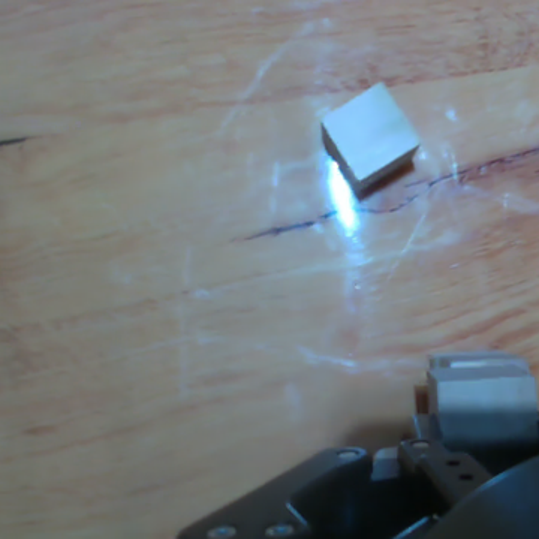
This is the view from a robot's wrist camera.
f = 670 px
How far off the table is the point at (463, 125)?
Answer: 0.0 cm
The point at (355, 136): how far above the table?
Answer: 3.0 cm
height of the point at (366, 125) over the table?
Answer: 3.0 cm
